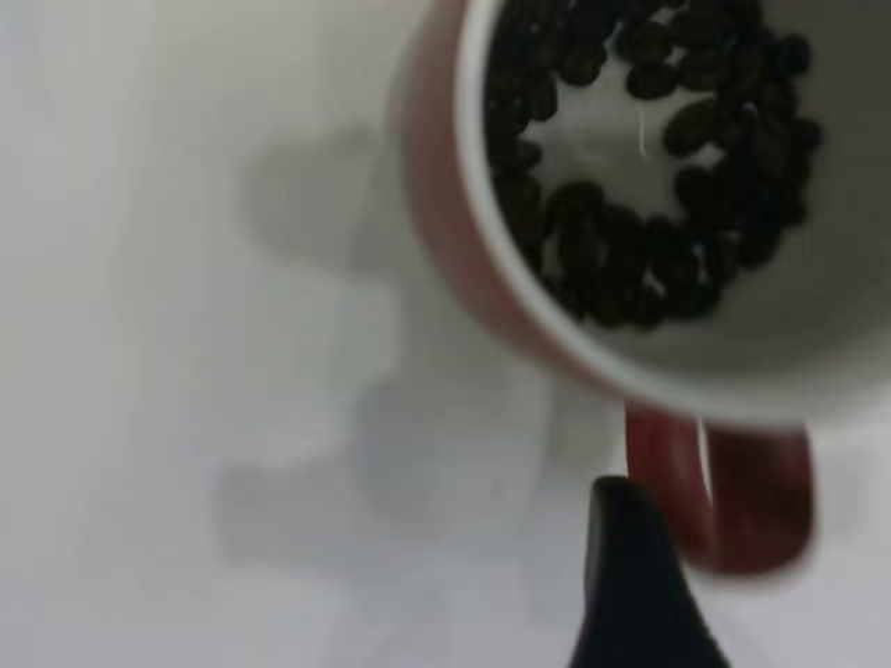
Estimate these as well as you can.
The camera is 21.1 centimeters above the tabletop.
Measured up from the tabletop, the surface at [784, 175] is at 1.9 centimeters.
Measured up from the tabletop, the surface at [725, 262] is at 1.7 centimeters.
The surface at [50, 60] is 0.0 centimeters above the tabletop.
